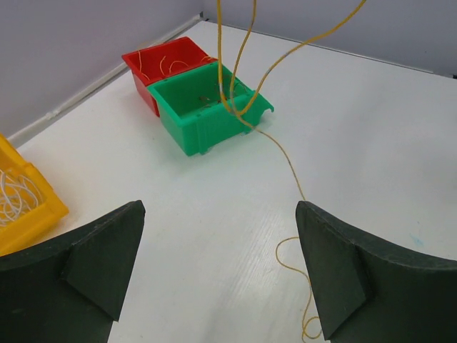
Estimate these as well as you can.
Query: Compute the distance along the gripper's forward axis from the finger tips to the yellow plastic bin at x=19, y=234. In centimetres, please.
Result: About 7.5 cm
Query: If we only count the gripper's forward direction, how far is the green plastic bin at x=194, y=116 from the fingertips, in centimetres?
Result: About 24.0 cm
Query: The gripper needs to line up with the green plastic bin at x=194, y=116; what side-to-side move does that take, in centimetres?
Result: 4.5 cm to the left
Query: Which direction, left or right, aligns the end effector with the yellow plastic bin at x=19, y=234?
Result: Left
